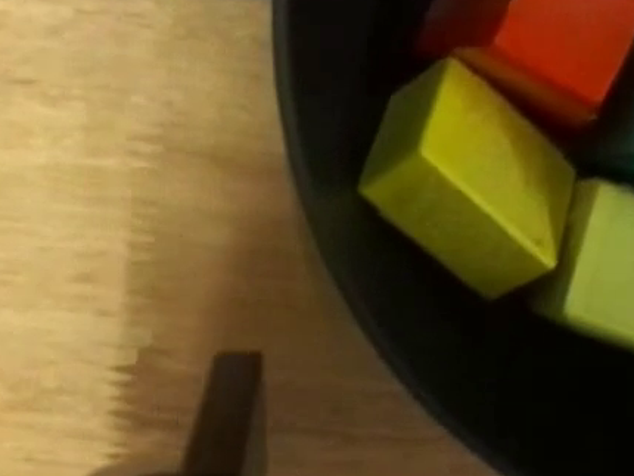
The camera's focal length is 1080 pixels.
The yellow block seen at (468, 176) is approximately 4.1 centimeters in width.
